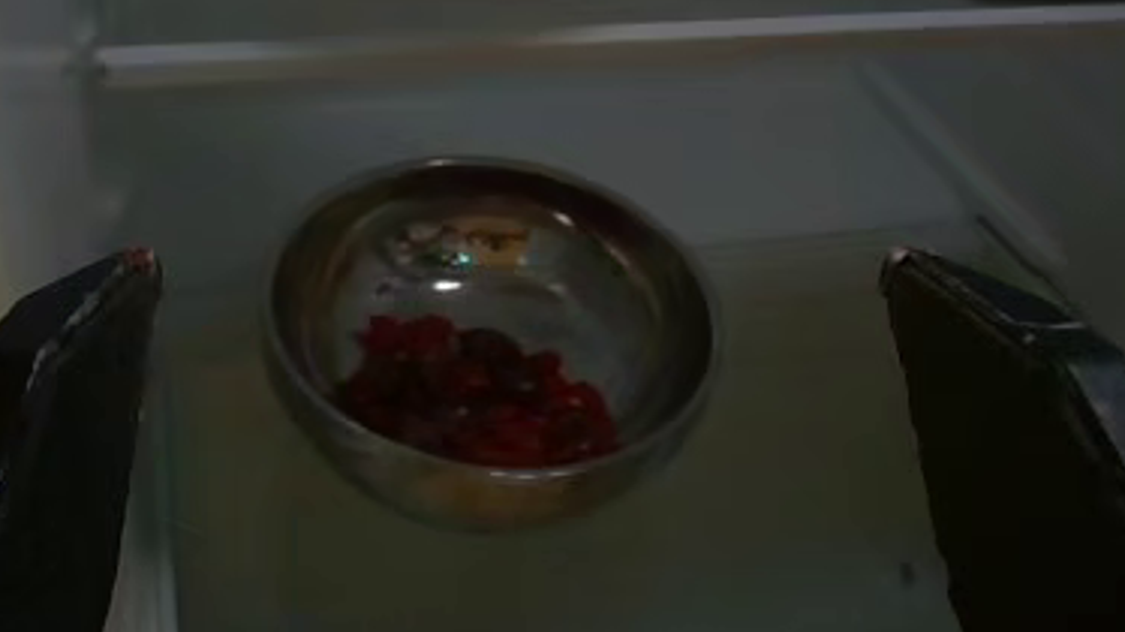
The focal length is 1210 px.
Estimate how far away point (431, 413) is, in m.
0.455
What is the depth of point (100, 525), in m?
0.090
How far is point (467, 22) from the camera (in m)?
0.319
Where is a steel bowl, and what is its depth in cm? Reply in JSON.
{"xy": [512, 248], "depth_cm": 50.1}
